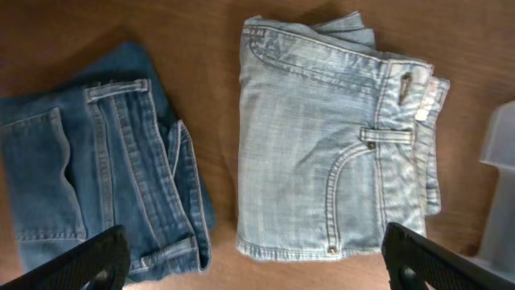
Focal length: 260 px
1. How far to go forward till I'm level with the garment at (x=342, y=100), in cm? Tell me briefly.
18.2 centimeters more.
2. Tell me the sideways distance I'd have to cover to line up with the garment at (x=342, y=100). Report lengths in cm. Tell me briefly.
That's 8.4 centimeters right.
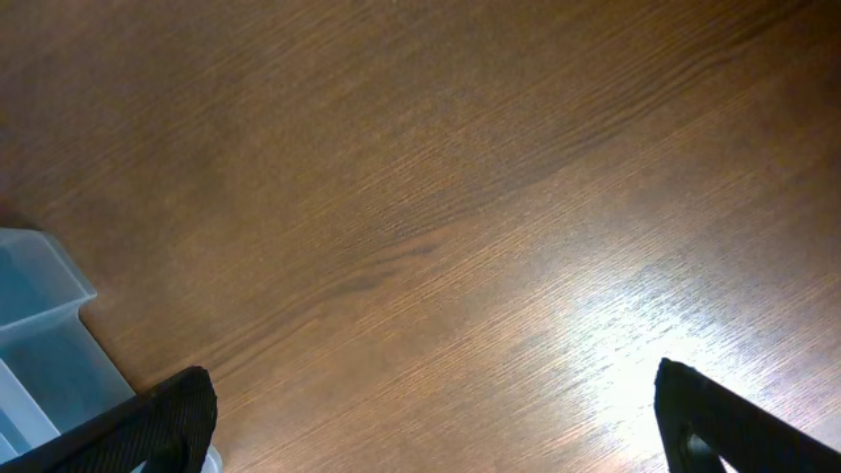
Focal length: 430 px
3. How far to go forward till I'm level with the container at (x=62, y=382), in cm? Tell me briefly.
13.9 centimeters more.
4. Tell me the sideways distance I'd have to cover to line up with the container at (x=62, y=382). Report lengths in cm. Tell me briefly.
That's 23.4 centimeters left.
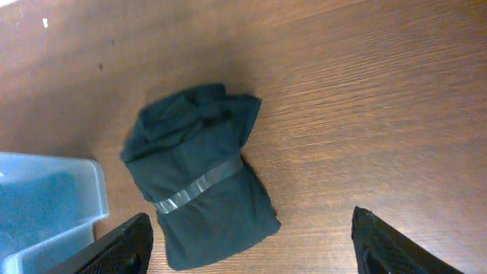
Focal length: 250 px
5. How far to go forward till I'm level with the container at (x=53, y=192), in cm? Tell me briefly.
12.6 centimeters more.
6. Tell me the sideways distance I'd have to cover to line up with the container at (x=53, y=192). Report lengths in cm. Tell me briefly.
That's 18.9 centimeters left.
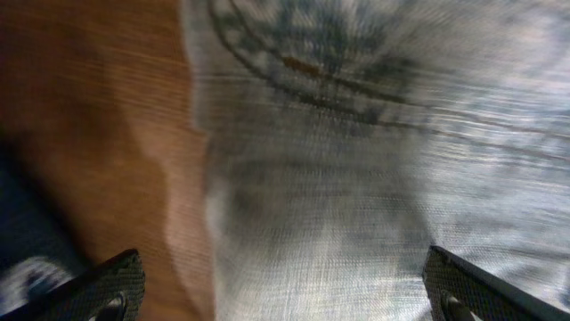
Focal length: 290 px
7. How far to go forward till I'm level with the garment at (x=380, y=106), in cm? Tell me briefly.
4.1 centimeters more.
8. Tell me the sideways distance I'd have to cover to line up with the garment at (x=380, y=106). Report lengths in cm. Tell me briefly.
That's 3.8 centimeters right.
